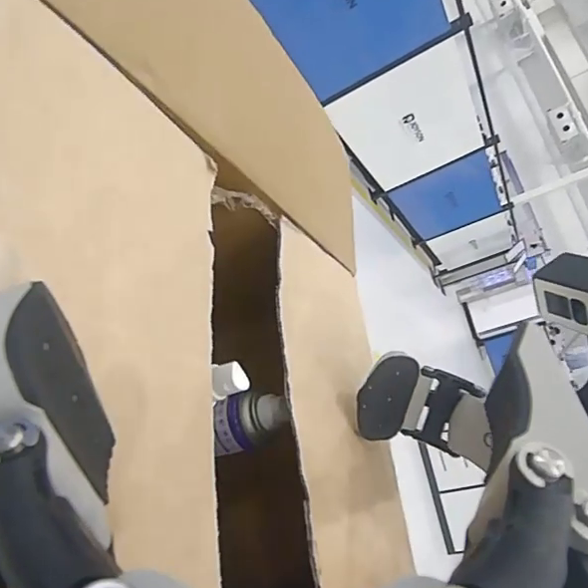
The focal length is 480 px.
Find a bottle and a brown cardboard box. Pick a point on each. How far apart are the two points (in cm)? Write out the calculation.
Bottle: pixel (250, 416), depth ≈ 30.9 cm
Brown cardboard box: pixel (16, 131), depth ≈ 14.4 cm
Offset across the image ≈ 14.2 cm
Depth offset = 30.9 − 14.4 = 16.5 cm
Total distance = √(offset across the image² + depth offset²) = √(14.2² + 16.5²) = 21.8 cm
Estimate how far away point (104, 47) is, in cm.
18.7
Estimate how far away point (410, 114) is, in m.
3.262
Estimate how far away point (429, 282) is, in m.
5.164
